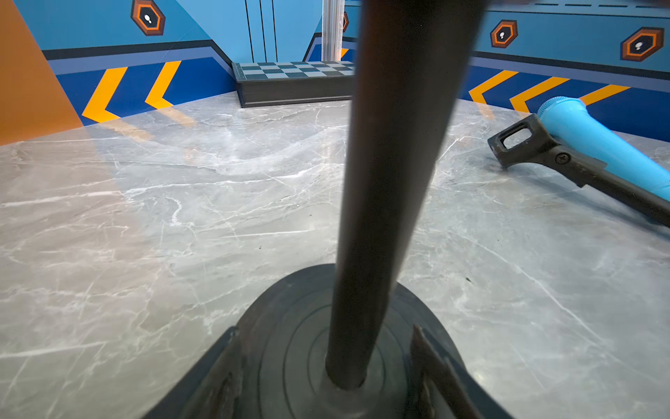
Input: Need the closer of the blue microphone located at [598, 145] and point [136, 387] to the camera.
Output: point [136, 387]
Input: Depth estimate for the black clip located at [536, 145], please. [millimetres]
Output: 237 mm
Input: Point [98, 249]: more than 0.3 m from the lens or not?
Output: no
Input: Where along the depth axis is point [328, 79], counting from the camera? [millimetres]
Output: 422 mm
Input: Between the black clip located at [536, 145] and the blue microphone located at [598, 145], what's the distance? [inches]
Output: 4.1 in
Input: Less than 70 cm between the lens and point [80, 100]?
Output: yes
